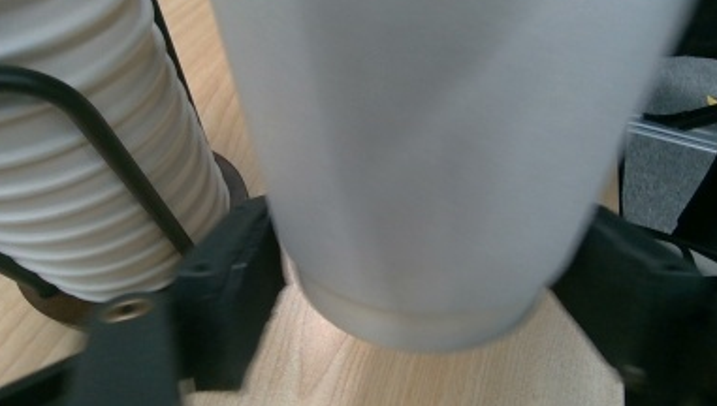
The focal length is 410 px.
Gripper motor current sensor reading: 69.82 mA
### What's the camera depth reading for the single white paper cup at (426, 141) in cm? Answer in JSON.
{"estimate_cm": 5.7}

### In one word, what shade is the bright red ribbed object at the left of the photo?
White

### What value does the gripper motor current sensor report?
The gripper motor current sensor reports 69.82 mA.

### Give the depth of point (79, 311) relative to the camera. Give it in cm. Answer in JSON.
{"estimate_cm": 17.8}

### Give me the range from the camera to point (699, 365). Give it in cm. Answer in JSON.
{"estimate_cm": 6.3}

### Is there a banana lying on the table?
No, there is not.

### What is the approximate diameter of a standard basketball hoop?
A standard basketball hoop has an inner diameter of approximately 46 centimetres, or 18 inches.

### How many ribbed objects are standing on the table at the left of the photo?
Only one

